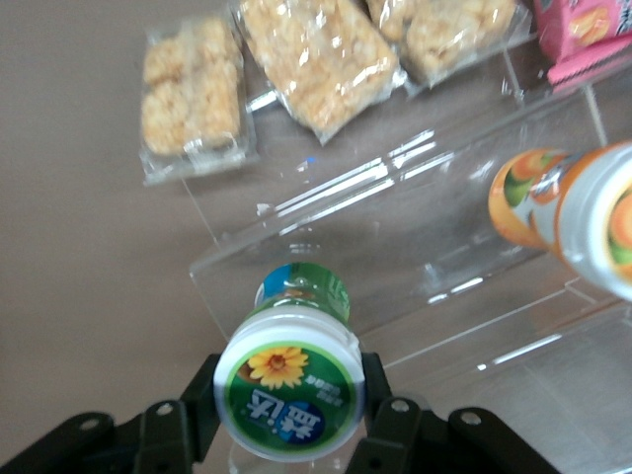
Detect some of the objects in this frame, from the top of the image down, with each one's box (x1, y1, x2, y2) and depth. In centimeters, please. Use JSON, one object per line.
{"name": "pink snack packet", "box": [534, 0, 632, 62], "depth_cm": 20.8}
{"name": "clear plastic tray", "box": [188, 41, 632, 473], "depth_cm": 30.5}
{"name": "orange and white bottle", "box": [489, 141, 632, 300], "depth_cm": 13.0}

